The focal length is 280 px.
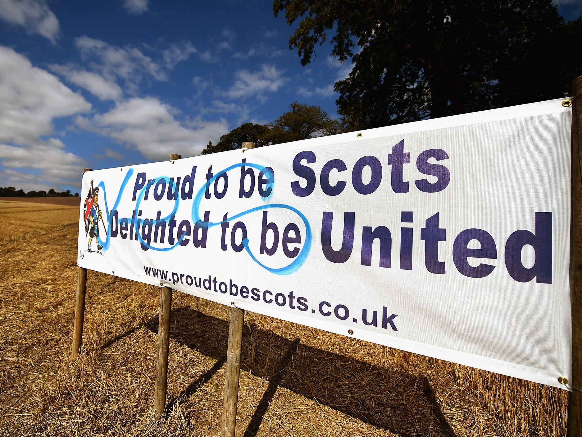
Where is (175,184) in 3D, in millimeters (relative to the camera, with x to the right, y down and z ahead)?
(-1167, -345, 2788)

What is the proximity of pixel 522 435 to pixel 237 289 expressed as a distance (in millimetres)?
3229

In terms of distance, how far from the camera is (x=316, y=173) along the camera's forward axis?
6.55 ft

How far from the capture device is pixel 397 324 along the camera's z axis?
1.65 m

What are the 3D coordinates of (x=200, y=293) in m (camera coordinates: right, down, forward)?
(-0.81, 0.67, 2.47)

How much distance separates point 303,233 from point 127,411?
2.88m

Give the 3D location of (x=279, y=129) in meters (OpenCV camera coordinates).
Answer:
(-1.51, -11.62, 36.56)

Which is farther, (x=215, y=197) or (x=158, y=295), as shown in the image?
(x=158, y=295)

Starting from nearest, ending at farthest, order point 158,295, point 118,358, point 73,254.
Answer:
point 118,358, point 158,295, point 73,254

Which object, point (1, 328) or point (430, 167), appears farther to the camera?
point (1, 328)

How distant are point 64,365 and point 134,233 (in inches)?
85.5

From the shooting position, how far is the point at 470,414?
306 cm

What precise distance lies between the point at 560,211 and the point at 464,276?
521 millimetres

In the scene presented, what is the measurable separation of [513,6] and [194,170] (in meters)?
10.7

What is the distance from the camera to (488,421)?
2.98m

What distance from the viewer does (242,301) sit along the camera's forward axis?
223cm

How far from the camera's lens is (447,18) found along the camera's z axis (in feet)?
26.7

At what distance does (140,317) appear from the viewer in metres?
4.84

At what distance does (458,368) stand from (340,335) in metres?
1.86

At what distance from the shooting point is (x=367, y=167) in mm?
1822

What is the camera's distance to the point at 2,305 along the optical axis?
15.5ft

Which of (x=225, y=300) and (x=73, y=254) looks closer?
(x=225, y=300)

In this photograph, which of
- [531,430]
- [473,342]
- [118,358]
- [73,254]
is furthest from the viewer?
[73,254]
